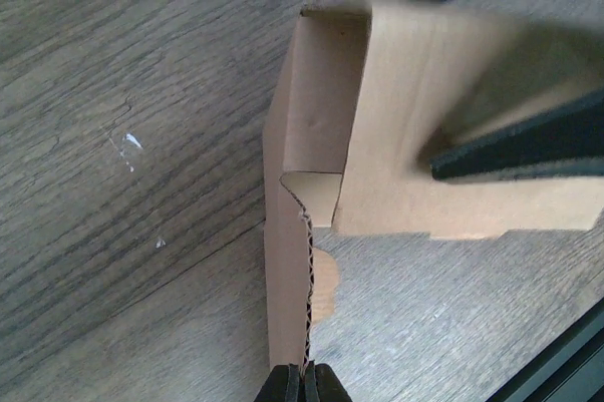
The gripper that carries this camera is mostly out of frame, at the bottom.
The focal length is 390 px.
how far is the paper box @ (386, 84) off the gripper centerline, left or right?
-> Right by 2.0 centimeters
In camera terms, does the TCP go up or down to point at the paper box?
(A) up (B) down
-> A
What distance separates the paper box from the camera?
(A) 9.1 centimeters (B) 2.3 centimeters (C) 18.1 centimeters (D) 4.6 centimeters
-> A
